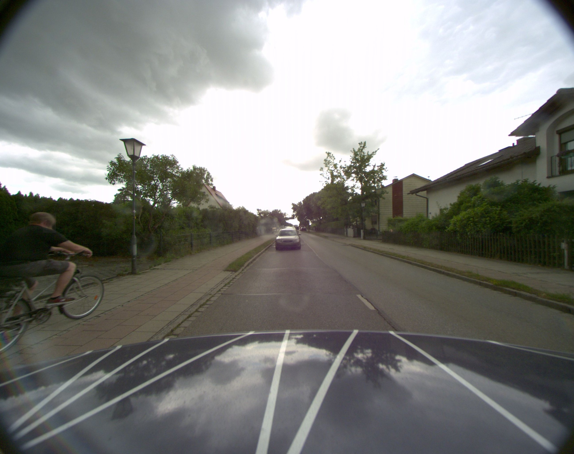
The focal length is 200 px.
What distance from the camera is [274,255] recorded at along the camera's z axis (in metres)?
12.0

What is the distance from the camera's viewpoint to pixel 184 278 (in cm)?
654

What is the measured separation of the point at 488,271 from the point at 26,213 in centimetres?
1822

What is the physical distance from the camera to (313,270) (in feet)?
24.9

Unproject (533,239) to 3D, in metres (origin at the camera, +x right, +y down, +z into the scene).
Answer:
(8.23, 0.33, 6.75)

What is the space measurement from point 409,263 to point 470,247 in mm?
3305

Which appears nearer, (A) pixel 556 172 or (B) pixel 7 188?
(A) pixel 556 172

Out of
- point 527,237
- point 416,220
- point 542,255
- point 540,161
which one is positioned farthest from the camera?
point 416,220

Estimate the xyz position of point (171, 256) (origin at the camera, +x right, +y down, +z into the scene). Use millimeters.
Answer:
(-5444, 1259, 9414)

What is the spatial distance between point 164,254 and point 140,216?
2910mm

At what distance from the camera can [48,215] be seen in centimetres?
930

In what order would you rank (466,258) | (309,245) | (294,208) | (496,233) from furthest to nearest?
(294,208)
(309,245)
(466,258)
(496,233)

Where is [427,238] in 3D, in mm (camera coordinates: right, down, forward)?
(8097, 559, 11709)

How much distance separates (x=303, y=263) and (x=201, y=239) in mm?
6936

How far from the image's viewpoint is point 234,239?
729 inches

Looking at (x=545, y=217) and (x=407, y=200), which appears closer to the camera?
(x=545, y=217)

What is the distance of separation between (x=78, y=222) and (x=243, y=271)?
8.45 meters

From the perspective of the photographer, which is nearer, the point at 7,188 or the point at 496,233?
the point at 496,233

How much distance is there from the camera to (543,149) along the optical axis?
9484 millimetres

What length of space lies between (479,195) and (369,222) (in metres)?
23.2

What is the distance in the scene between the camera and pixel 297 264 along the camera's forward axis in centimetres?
889

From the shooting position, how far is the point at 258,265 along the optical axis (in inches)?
352

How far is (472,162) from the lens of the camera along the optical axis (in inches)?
732
